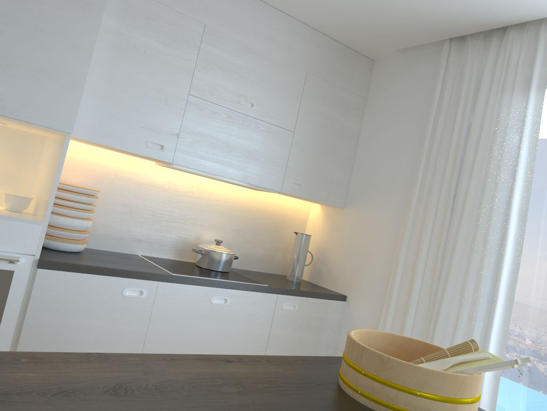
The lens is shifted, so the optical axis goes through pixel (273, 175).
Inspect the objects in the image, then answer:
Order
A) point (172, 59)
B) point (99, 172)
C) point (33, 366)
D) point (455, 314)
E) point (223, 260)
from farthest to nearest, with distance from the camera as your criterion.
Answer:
point (223, 260) → point (99, 172) → point (172, 59) → point (455, 314) → point (33, 366)

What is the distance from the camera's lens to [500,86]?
2646 mm

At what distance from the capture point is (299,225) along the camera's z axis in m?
3.78

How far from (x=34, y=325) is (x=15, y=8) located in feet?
4.68

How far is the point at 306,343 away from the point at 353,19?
212cm

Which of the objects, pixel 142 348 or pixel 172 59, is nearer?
pixel 142 348

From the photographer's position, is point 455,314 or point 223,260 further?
point 223,260

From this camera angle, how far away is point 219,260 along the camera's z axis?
3062 mm

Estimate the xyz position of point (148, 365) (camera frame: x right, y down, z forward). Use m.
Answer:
(-0.31, 0.46, 1.16)

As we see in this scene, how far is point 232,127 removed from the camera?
9.68ft

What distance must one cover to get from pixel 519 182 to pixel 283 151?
56.1 inches

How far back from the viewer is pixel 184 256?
3.23m

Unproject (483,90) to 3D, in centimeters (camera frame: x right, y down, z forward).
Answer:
(121, -49, 273)

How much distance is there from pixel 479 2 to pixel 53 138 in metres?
2.36

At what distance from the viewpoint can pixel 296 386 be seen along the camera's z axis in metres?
1.24

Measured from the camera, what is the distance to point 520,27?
2.66m

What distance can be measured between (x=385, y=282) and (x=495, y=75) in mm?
1423

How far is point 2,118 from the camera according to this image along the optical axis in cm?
213

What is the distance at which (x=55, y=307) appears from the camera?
2227 mm

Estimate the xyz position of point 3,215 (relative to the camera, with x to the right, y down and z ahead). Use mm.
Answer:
(-1205, 177, 2110)

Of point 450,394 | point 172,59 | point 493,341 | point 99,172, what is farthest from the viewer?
point 99,172

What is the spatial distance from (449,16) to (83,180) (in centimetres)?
234

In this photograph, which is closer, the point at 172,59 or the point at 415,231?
the point at 172,59
